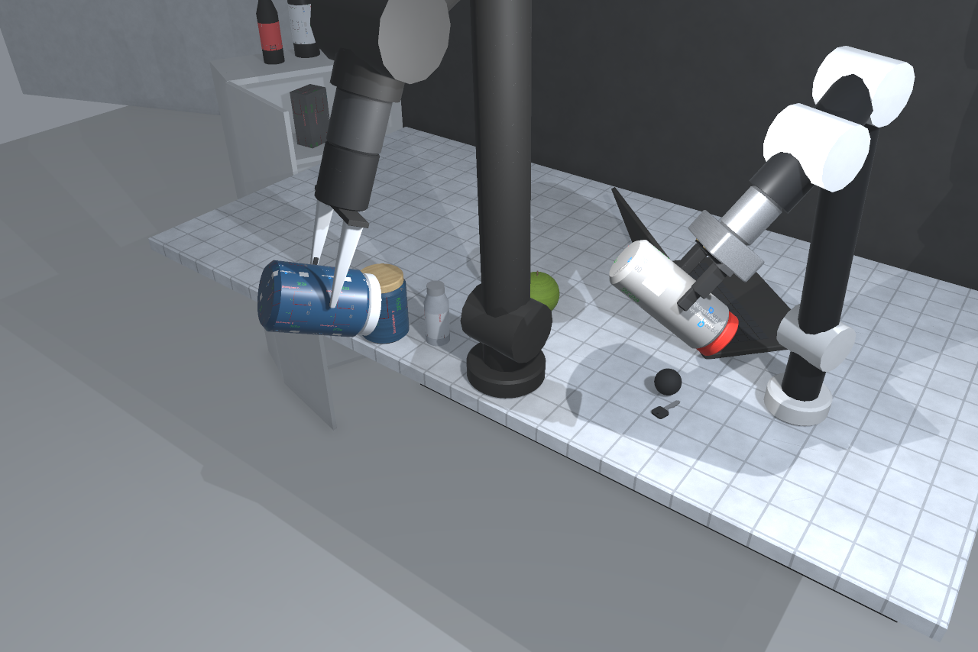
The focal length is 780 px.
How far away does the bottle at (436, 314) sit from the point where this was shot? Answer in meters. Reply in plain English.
From the viewpoint of this photo, the bottle at (436, 314) is 1.31 metres away.
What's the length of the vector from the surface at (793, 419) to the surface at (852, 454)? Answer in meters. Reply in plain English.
The distance of the surface at (793, 419) from the surface at (852, 454) is about 0.09 metres.
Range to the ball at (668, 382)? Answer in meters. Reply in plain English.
The distance from the camera to the ball at (668, 382) comes out to 1.21 metres.
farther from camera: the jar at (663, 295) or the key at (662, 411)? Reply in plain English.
Checking the jar at (663, 295) against the key at (662, 411), the farther from the camera turns out to be the key.
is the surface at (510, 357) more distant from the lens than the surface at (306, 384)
No.
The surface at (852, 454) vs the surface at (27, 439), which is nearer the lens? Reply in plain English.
Of the surface at (852, 454) and the surface at (27, 439), the shallower in depth is the surface at (852, 454).
